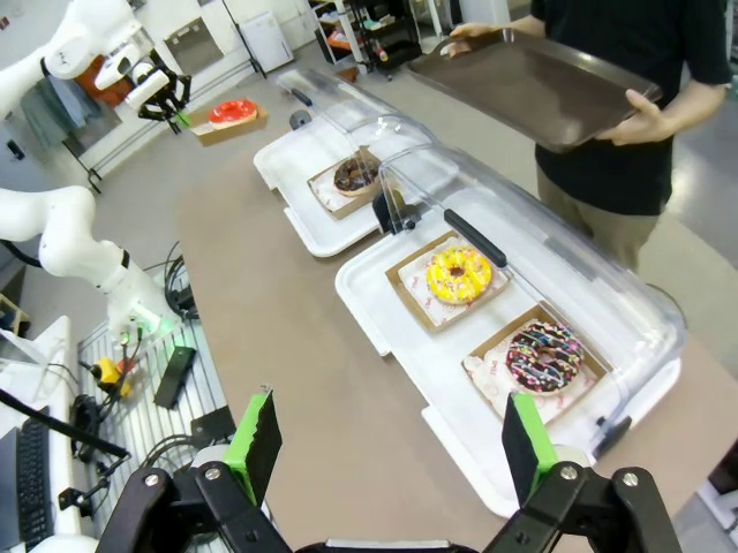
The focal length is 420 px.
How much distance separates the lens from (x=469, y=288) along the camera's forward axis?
0.566m

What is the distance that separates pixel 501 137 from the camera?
83.02 inches

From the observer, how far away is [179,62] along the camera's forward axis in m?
3.343

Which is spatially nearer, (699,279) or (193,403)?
(193,403)

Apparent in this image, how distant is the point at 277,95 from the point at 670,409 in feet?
11.724

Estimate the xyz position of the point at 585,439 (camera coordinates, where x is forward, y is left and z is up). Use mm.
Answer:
(407, -243, -173)

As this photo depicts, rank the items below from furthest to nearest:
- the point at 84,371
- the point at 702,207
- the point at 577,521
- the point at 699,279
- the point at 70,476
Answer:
1. the point at 702,207
2. the point at 699,279
3. the point at 84,371
4. the point at 70,476
5. the point at 577,521

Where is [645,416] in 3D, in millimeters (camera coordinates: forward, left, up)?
(415, -335, -159)

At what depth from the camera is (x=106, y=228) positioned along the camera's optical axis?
2.913 meters

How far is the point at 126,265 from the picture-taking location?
2.865ft

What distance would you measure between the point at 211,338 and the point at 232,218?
30.8 cm

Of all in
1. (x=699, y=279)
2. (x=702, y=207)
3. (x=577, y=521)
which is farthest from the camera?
(x=702, y=207)

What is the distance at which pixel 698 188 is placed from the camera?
5.040ft

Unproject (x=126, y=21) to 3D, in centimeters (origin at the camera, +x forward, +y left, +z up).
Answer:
(51.4, 40.8, 44.4)

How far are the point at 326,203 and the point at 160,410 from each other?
580 mm

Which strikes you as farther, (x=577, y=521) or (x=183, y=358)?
(x=183, y=358)

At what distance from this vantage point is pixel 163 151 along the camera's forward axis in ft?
11.076

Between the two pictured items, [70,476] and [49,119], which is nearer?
[70,476]

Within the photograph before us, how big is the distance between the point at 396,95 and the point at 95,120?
9.426ft

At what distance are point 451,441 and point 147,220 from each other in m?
2.904

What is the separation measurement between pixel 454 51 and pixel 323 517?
2.466 feet

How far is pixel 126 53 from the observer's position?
0.537 meters

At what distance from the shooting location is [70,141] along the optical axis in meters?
3.161
